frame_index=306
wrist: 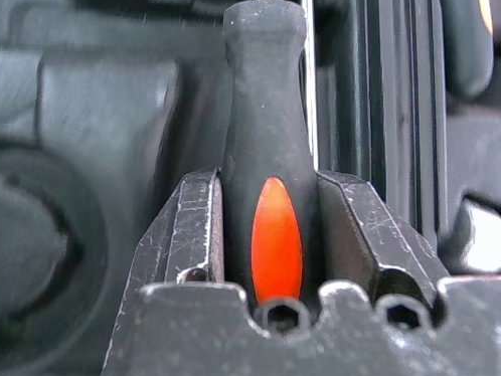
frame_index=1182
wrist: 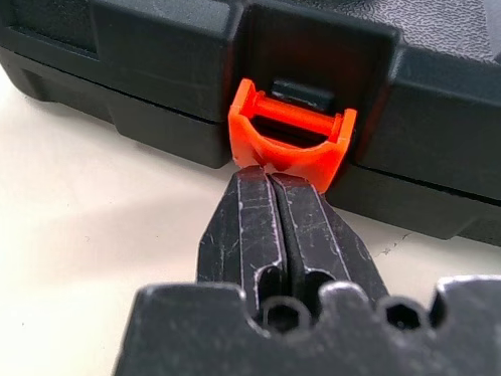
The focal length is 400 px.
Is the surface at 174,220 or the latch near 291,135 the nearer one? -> latch near 291,135
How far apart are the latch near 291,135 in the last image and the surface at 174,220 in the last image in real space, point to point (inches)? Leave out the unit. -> 2.0
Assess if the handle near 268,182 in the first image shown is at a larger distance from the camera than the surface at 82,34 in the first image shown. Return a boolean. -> false
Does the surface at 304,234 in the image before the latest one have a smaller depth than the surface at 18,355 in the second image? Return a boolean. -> true
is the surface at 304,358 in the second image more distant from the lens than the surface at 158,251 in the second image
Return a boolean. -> false
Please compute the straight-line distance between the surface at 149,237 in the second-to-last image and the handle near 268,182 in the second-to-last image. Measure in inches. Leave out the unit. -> 1.0
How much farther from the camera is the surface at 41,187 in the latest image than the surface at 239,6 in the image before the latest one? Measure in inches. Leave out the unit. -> 1.8
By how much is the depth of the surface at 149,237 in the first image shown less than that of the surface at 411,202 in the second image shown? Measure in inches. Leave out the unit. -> 1.8
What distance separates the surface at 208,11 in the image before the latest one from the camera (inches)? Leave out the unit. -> 4.6
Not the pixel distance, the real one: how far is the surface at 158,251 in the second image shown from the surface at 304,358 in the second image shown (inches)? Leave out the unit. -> 3.3
